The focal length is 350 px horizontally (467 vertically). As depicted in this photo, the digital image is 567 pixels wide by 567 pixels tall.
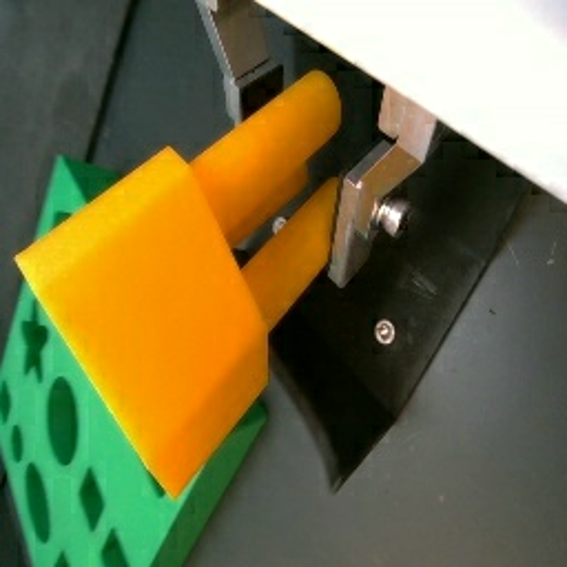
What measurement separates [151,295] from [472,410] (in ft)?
0.488

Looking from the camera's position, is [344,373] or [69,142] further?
[69,142]

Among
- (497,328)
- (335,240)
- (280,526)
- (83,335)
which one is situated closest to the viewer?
(83,335)

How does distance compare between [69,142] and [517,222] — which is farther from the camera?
[69,142]

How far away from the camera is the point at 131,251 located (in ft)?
0.286

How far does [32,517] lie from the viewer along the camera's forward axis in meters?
0.304

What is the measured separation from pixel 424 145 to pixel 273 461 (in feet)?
0.558

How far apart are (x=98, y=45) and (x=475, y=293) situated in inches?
13.30

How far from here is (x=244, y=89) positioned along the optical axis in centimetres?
14.4

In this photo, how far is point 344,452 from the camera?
128mm

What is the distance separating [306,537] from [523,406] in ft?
0.427

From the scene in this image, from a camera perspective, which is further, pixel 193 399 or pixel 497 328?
pixel 497 328

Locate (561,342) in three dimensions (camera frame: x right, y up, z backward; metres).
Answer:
(0.119, -0.018, -0.143)

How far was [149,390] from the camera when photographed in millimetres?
92

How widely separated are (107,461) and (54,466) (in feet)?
0.261

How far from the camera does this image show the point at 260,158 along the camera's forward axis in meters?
0.118

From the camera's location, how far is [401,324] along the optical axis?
17.2cm

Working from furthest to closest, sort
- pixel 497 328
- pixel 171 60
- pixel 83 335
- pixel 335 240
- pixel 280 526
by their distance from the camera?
pixel 171 60 > pixel 280 526 > pixel 497 328 > pixel 335 240 > pixel 83 335

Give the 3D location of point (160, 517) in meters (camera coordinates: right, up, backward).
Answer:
(-0.070, -0.104, -0.207)

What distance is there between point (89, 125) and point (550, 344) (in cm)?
37.4

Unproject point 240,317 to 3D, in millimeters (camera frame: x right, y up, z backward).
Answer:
(-11, -7, -106)

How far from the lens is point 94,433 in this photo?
248 mm

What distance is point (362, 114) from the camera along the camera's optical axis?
7.08 inches
